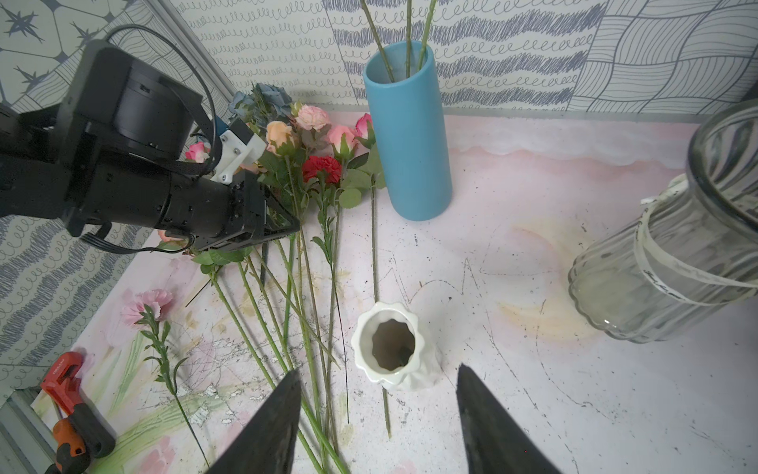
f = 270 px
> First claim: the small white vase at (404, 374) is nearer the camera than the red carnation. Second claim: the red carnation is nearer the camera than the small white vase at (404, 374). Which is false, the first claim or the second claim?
the second claim
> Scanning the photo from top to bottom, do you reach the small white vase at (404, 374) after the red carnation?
yes
